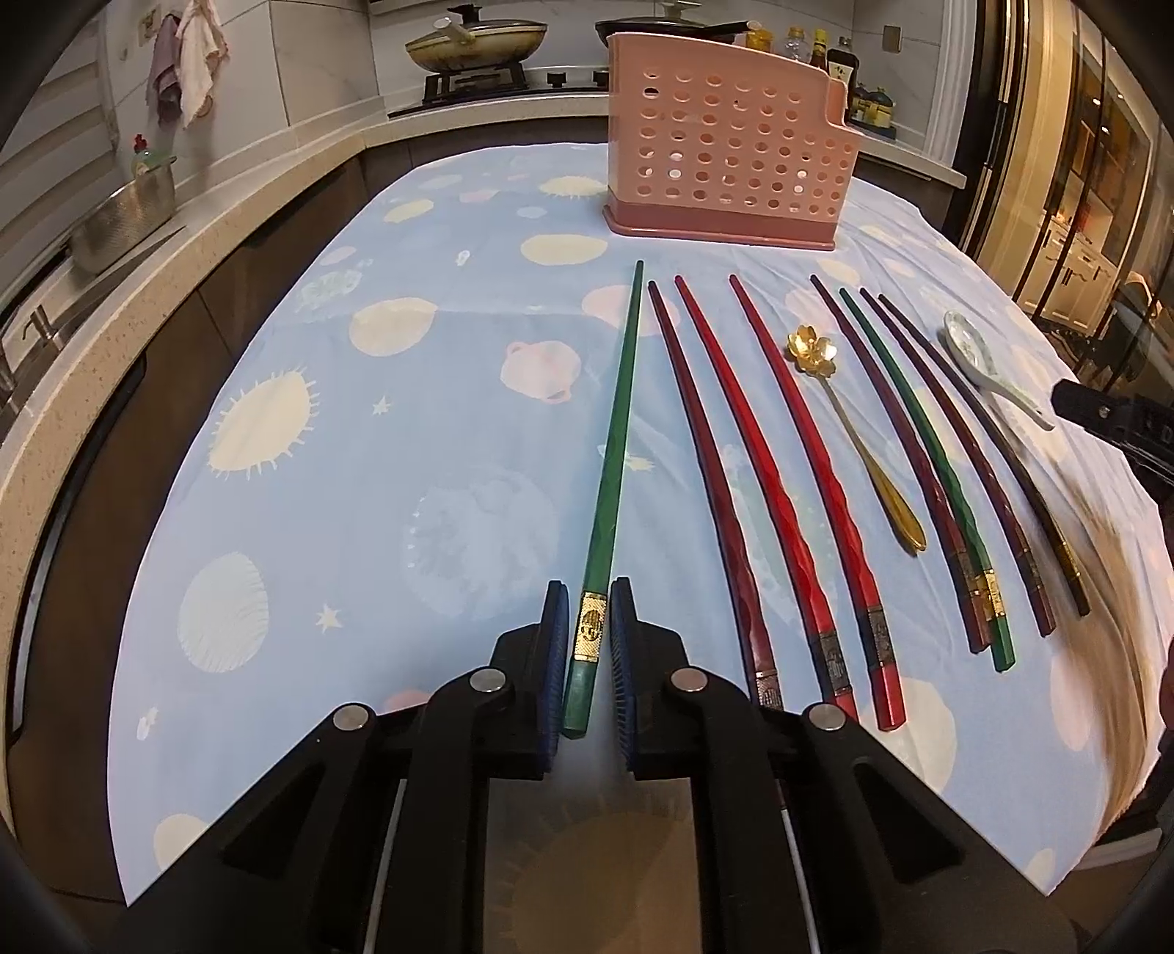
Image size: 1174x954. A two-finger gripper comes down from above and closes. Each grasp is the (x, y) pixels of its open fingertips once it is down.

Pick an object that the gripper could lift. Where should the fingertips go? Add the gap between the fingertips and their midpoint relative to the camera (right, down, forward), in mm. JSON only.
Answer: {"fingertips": [[760, 355], [850, 354]], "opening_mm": 55, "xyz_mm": [106, -59, 194]}

